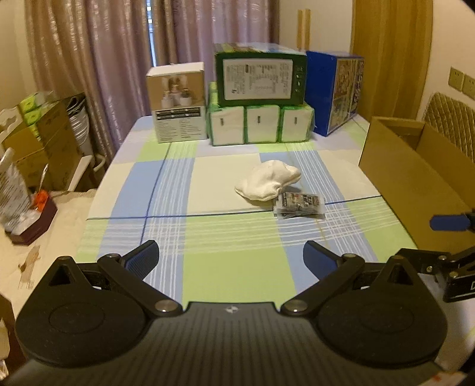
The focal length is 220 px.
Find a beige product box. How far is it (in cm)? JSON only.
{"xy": [175, 87], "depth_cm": 45.0}
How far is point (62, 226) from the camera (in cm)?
67.0
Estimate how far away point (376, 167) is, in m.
0.389
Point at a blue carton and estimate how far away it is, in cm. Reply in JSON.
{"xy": [334, 74], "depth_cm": 44.4}
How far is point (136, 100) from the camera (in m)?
1.346
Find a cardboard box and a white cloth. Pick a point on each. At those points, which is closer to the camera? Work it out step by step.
Cardboard box: at (253, 73), depth ≈ 42.2 cm
White cloth: at (264, 183), depth ≈ 36.1 cm
Compare the depths: 36.1 < 42.2
Closer: white cloth
